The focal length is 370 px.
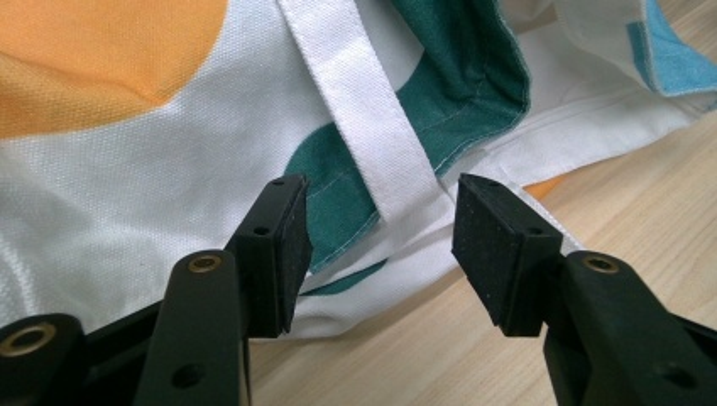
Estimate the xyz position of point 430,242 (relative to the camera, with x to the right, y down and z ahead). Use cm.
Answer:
(2.8, 1.5, 13.9)

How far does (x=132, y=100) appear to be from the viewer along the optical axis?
9.7 centimetres

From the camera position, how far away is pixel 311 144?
0.14 metres

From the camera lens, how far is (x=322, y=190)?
13.9 cm

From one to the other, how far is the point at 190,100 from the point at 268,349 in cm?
8.9

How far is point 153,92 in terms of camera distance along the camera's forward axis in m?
0.10

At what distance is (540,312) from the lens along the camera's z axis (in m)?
0.08

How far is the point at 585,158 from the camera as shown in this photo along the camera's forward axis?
6.31 inches

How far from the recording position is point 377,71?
0.415 feet

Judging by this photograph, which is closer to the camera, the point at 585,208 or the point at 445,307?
the point at 445,307

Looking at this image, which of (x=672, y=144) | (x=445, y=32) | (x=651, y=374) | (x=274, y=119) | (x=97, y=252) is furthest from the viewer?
(x=672, y=144)

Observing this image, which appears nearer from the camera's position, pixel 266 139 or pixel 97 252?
pixel 97 252

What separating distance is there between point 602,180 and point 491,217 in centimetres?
12.2

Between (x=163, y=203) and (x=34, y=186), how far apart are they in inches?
1.19

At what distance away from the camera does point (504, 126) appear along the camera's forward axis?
15.1 centimetres

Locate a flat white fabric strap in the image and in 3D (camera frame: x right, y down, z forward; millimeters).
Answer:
(364,109), at (3, -32, 126)

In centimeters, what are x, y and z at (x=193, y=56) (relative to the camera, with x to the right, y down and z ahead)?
(-4.8, -4.2, 10.6)

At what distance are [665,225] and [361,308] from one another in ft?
0.47
